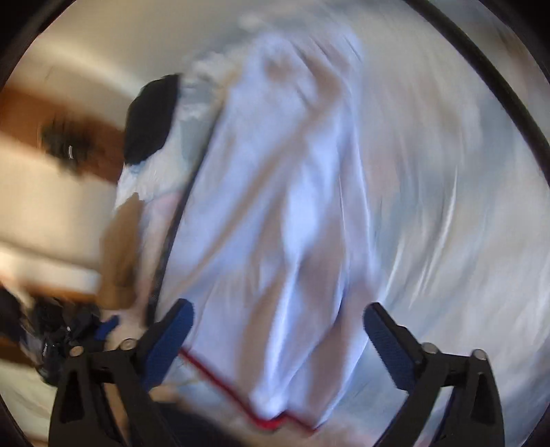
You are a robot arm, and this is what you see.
**Tell me the distance from the camera to the point at 388,150. Measure in m. Tell me briefly.**
Depth: 0.211 m.

**Between the point at 447,196 and the point at 369,79, which is further from where the shot was taken? Tell me briefly.**
Probably the point at 369,79.

**Estimate depth: the point at 140,242. Measure in m. Tell me briefly.**
0.419 m.

**Not the pixel distance, the real one: how far is the point at 388,150 from the point at 371,260? Measure in m. Tell me briefly.**
Close to 0.132 m.

**Give me the depth of the point at 416,271. Measure in m. Tell me briefly.**
Somewhere near 0.187 m.

**Camera-to-point at 371,260 range? Measure in m. Answer in a sentence.**
That's 0.214 m.

